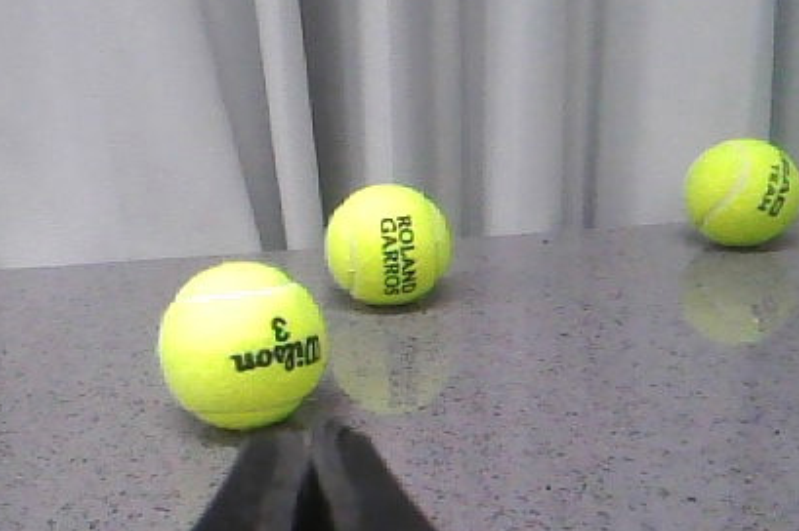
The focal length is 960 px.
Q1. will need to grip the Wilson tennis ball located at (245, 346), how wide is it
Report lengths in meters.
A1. 0.066 m

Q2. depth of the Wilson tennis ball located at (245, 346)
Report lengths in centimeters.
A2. 36.1 cm

